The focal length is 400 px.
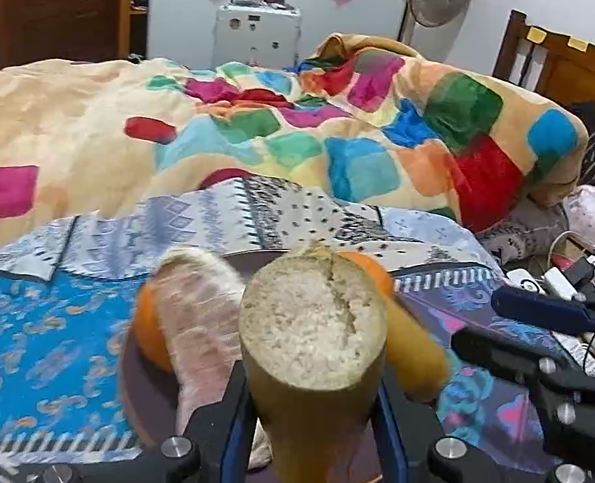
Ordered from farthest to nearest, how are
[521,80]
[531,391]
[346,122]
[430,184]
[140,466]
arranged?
[521,80] > [346,122] > [430,184] > [531,391] > [140,466]

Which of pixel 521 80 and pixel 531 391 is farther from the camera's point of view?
pixel 521 80

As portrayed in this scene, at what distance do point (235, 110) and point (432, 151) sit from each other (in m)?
0.361

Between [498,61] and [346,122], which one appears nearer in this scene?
[346,122]

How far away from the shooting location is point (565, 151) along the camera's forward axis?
0.571 m

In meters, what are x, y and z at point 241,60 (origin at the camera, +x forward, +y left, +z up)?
(1.585, 0.242, 0.772)

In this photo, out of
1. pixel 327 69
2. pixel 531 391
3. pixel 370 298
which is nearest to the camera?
pixel 370 298

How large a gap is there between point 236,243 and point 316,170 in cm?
19.9

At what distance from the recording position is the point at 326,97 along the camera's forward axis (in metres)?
1.004

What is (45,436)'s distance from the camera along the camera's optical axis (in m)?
0.181

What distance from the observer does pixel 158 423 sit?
7.46 inches

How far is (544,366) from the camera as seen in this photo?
0.417ft

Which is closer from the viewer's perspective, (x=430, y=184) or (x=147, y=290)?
(x=147, y=290)

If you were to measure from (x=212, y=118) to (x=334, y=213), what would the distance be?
29.6cm

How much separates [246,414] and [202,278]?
108mm

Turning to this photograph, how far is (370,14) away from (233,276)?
7.195 ft

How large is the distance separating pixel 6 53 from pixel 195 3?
53.30 inches

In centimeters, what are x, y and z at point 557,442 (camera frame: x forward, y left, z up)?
(10.0, -8.5, -6.5)

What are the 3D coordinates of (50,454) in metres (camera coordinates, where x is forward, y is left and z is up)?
(0.173, 0.143, -0.117)

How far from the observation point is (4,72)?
0.604m

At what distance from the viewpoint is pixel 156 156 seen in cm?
52.2

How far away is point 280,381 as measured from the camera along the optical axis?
0.078 meters

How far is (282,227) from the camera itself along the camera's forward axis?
17.36 inches
